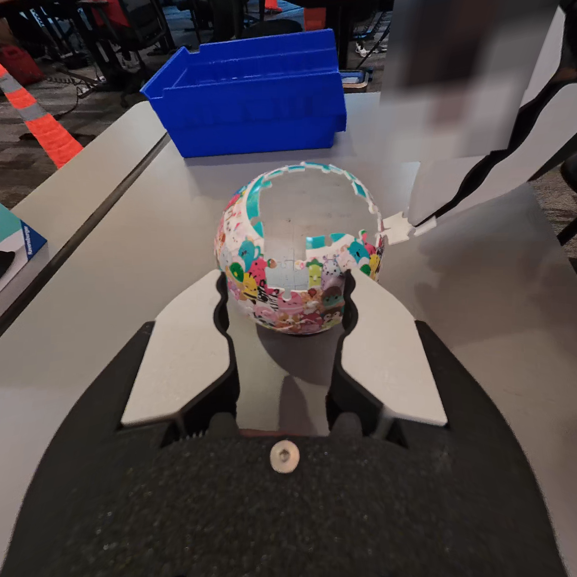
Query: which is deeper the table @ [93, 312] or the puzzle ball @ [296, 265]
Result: Out of the table @ [93, 312] and the puzzle ball @ [296, 265], the one further from the camera is the table.
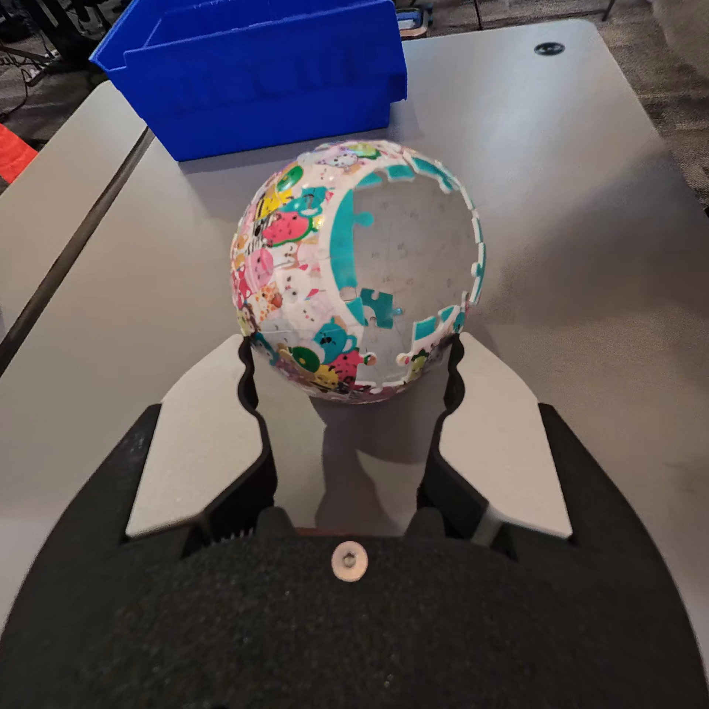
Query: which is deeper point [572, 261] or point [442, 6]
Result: Out of point [572, 261] and point [442, 6], the one further from the camera is point [442, 6].
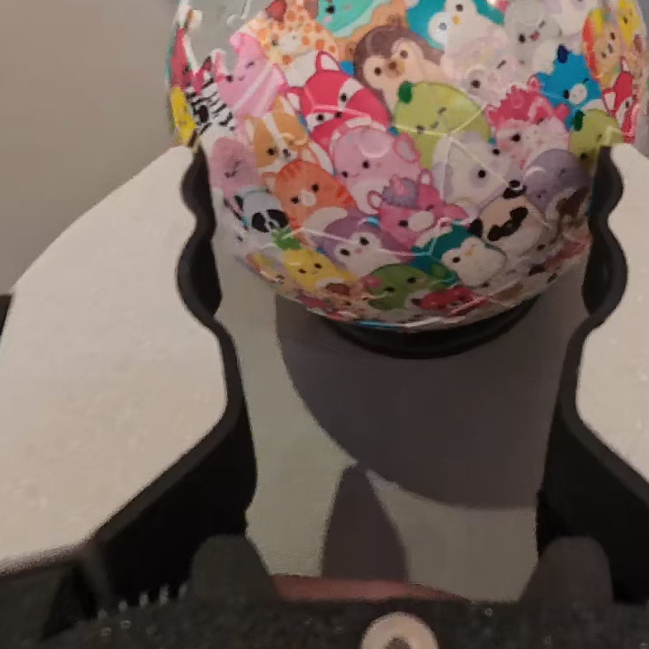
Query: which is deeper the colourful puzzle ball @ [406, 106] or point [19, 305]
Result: Out of the colourful puzzle ball @ [406, 106] and point [19, 305], the one further from the camera is the colourful puzzle ball @ [406, 106].
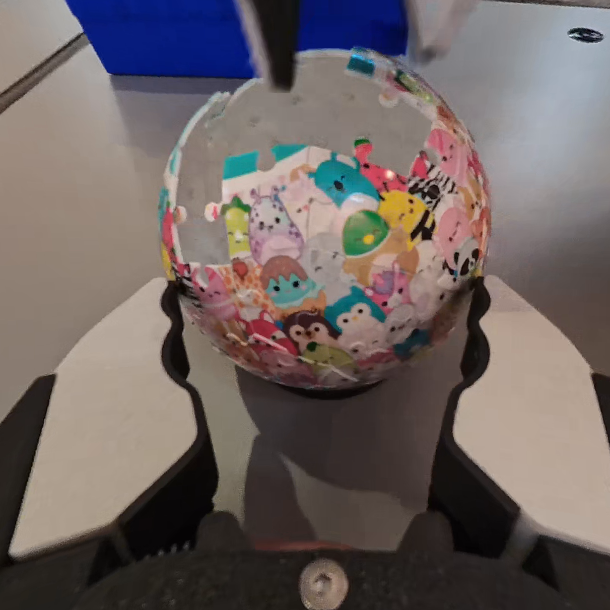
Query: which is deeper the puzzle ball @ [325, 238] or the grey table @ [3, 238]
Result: Out of the puzzle ball @ [325, 238] and the grey table @ [3, 238], the one further from the camera is the grey table.
